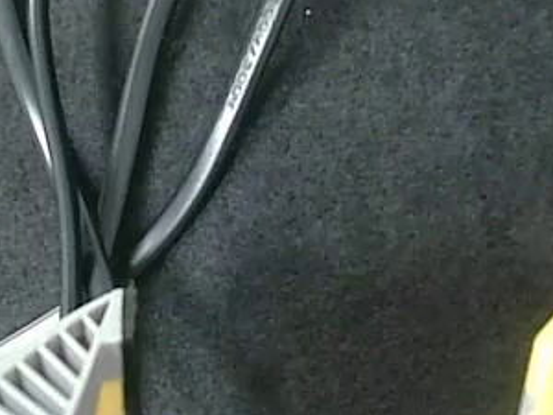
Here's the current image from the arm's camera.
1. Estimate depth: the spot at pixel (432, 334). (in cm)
14.0 cm
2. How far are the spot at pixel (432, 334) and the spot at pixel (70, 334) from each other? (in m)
0.059 m
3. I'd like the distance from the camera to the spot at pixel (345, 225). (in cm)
14.4 cm
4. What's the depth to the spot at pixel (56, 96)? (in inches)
5.9 in
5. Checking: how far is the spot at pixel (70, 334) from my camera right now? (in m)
0.115 m
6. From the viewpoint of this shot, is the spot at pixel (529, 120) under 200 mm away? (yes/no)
yes
